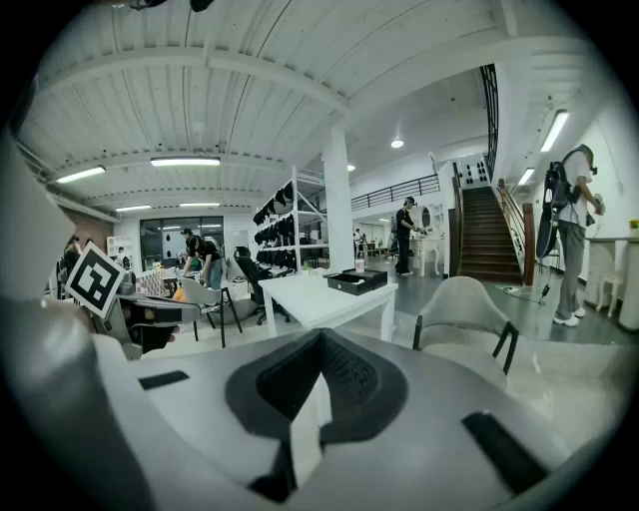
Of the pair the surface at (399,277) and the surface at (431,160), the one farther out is the surface at (431,160).
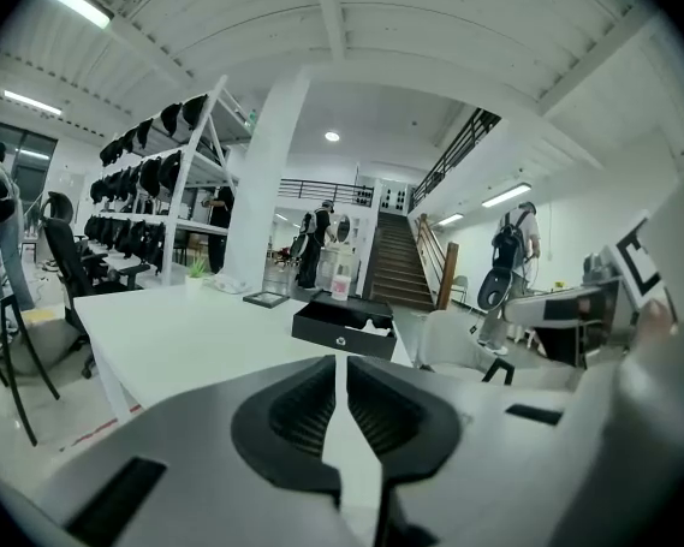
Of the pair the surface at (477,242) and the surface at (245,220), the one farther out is the surface at (477,242).
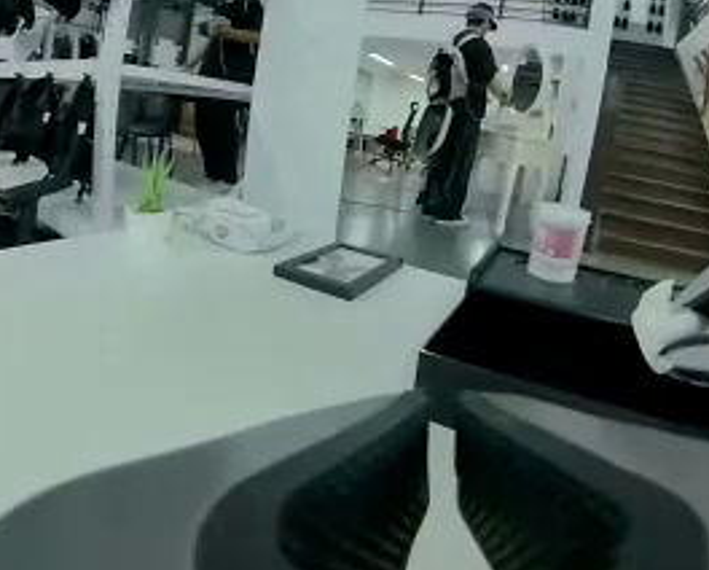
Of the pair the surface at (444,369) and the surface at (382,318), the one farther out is the surface at (382,318).
